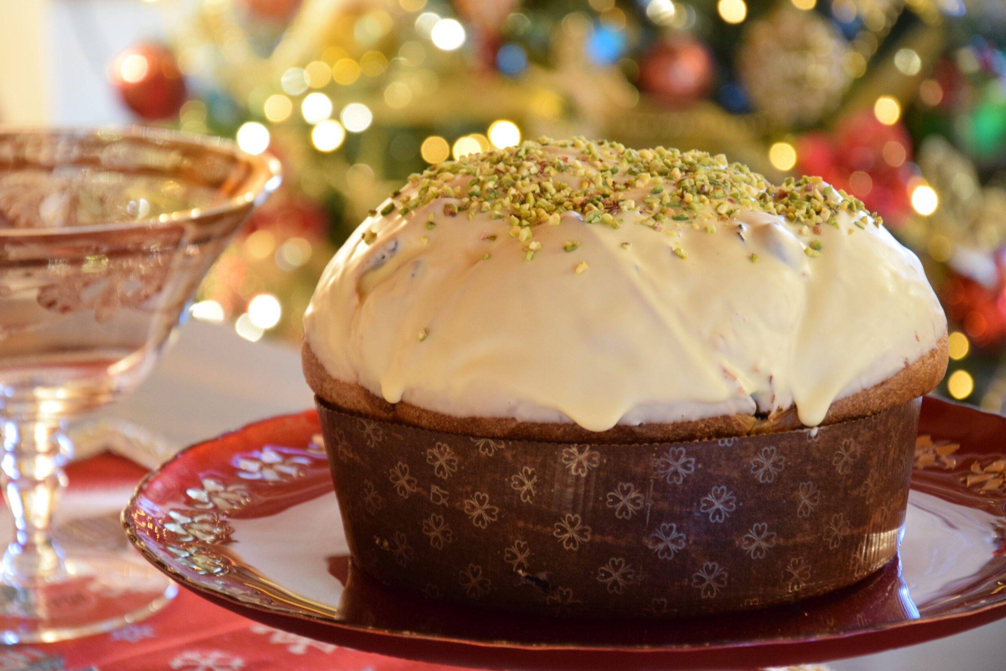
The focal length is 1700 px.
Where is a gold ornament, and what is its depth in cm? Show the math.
Location: (793, 65)
Edges: (771, 13), (816, 120)
Apparent size = √((816 - 771)² + (120 - 13)²) = 116 px
Real size ≈ 9.9 cm
Depth = focal length × real size / apparent size = 1700 × 9.9 / 116 = 145.1 cm
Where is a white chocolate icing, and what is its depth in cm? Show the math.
Location: (621, 313)
Edges: (309, 313), (943, 313)
Apparent size = 943 - 309 = 634 px
Real size ≈ 21.0 cm
Depth = focal length × real size / apparent size = 1700 × 21.0 / 634 = 56.3 cm
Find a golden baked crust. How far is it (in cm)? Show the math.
Location: (673, 431)
Edges: (326, 400), (935, 385)
Apparent size = √((935 - 326)² + (400 - 385)²) = 609 px
Real size ≈ 20.4 cm
Depth = focal length × real size / apparent size = 1700 × 20.4 / 609 = 56.9 cm
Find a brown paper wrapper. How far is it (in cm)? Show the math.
Location: (624, 516)
Edges: (342, 516), (902, 512)
Apparent size = √((902 - 342)² + (516 - 512)²) = 560 px
Real size ≈ 18.4 cm
Depth = focal length × real size / apparent size = 1700 × 18.4 / 560 = 55.9 cm
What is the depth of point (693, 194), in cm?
59.6
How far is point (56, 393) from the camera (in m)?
0.756
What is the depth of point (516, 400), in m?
0.550
